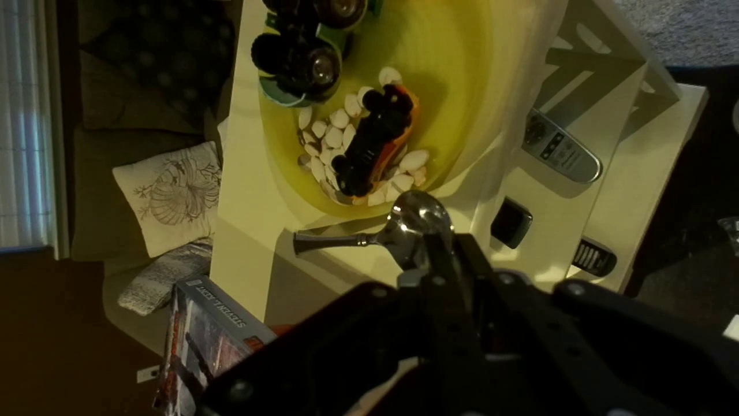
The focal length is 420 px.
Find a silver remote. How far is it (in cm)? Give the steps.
Position in the image: (552, 146)
Endpoints: (548, 165), (571, 135)
Size in the image = sqrt((571 - 548)^2 + (165 - 135)^2) = 38 px
Actual size: about 4.6 cm
Distance from the camera = focal length * actual size / size in the image = 420 * 4.6 / 38 = 50.8 cm
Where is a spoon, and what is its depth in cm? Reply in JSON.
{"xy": [419, 218], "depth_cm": 18.1}
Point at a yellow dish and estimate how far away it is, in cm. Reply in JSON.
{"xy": [427, 39], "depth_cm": 23.3}
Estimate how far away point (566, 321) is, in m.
0.100
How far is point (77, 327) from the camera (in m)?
1.995
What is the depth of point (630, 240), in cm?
74.6
